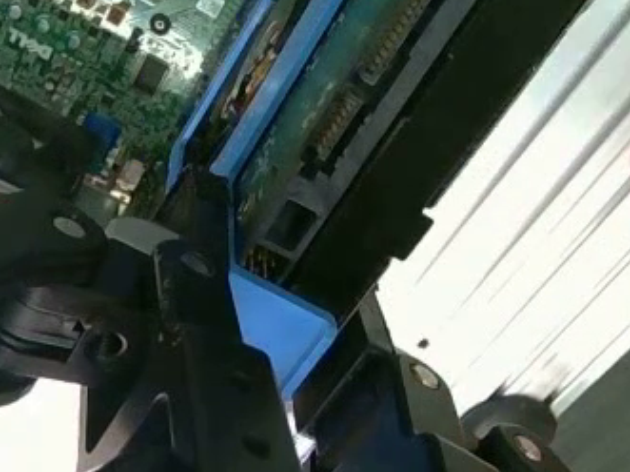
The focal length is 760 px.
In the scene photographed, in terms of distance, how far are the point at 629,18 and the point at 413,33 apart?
407mm

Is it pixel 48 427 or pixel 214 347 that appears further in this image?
pixel 48 427

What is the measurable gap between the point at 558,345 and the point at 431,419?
507mm

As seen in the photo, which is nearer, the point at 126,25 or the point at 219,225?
the point at 219,225

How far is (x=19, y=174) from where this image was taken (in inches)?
13.29

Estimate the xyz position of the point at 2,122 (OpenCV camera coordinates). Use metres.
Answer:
(-0.154, -0.056, 0.362)

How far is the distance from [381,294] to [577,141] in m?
0.163

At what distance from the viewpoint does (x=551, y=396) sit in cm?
61.4

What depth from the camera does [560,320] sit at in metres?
0.579

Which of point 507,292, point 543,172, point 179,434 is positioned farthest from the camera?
point 507,292

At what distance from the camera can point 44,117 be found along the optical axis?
1.271 feet

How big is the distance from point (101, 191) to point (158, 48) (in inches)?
3.49

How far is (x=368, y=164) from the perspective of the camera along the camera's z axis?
0.123 m

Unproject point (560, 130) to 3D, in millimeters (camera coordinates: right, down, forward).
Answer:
(153, -66, 506)

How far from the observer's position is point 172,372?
89mm

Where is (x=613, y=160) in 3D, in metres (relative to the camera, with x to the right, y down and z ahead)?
(0.191, -0.048, 0.520)

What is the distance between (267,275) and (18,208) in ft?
0.144

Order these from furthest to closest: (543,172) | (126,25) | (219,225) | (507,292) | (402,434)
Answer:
1. (507,292)
2. (543,172)
3. (126,25)
4. (219,225)
5. (402,434)

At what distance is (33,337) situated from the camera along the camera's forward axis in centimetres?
10.1

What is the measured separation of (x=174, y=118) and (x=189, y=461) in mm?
401

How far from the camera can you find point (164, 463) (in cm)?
8.0

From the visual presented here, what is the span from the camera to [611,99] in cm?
49.9
